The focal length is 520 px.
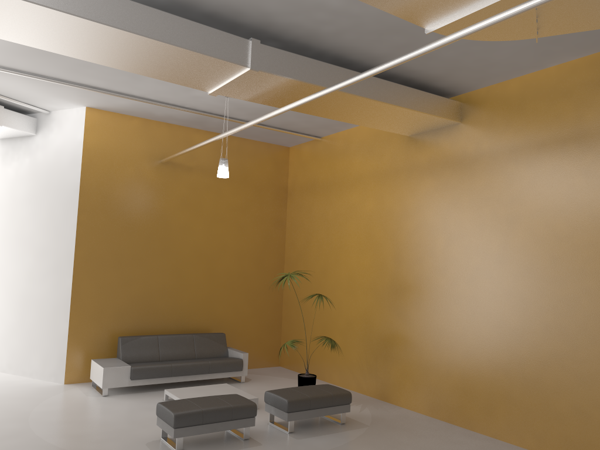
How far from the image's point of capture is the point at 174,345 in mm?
8825

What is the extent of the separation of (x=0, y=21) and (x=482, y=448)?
6611 mm

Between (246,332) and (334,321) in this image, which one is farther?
(246,332)

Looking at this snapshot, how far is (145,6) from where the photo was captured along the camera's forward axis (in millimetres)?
4747

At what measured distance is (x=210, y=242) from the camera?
9.74 metres

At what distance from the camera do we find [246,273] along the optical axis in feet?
33.3

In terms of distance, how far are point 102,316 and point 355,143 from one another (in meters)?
5.18

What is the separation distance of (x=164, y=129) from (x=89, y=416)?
16.4 feet

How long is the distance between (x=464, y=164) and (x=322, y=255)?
11.1 ft

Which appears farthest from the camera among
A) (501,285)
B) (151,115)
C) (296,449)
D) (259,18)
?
(151,115)

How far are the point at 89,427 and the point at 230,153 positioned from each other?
5566mm

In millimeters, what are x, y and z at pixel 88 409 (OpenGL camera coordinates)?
(-2810, -2452, -6913)

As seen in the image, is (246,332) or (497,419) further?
(246,332)

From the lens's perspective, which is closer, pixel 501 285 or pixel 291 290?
pixel 501 285

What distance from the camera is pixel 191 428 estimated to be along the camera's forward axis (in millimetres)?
5558

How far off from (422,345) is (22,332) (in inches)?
258

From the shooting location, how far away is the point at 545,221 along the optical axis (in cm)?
608

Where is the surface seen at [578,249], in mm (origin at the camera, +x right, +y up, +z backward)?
(3075, -269, -5747)

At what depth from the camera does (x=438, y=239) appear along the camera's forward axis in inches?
291

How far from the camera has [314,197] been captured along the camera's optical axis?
997 cm

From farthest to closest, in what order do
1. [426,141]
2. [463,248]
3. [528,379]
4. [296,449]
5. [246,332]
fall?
[246,332] > [426,141] > [463,248] > [528,379] > [296,449]

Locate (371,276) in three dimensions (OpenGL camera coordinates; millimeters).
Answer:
(1161, -836, -8474)

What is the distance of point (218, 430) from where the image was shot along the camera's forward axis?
18.8 feet
